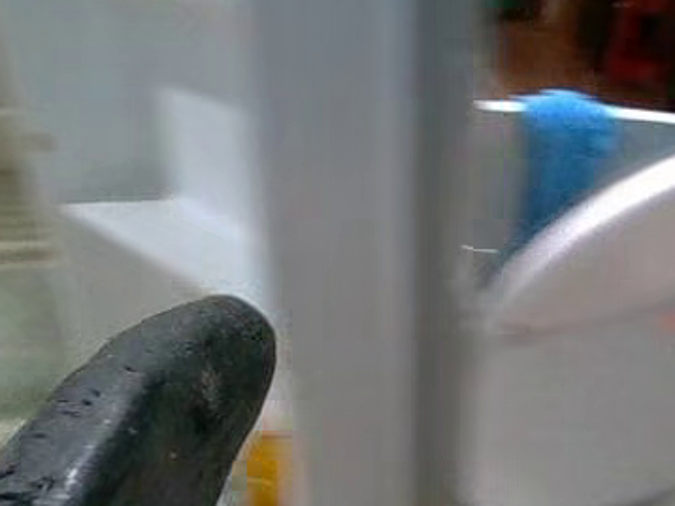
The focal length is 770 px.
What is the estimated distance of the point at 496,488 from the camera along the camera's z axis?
1.851ft

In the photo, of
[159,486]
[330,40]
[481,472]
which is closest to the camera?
[159,486]

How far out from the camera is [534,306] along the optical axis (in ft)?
1.429

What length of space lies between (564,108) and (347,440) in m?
0.509

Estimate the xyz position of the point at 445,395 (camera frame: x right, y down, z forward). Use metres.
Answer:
(0.069, 0.092, 0.480)

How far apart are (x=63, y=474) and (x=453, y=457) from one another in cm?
46.8

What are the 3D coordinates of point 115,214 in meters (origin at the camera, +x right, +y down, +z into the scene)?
(-0.172, -0.029, 0.627)

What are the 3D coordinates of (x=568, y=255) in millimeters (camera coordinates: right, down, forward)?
(123, 2, 396)

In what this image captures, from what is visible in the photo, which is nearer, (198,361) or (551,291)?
(198,361)

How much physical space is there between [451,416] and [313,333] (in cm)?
11.8

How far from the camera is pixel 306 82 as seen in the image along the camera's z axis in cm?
38.4

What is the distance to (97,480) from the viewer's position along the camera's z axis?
64mm

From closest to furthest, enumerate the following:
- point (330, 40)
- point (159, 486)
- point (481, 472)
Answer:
point (159, 486) < point (330, 40) < point (481, 472)

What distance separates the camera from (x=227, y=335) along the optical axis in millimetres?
94

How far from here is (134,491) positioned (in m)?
0.068

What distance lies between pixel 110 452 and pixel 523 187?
2.864 feet

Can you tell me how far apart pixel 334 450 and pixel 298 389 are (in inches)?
2.35

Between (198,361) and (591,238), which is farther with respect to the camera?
(591,238)

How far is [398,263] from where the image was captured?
436mm

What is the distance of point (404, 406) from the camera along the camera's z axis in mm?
487

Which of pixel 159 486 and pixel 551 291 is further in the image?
pixel 551 291

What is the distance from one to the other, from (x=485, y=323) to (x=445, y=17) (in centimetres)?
17.8

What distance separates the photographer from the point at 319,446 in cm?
47.3
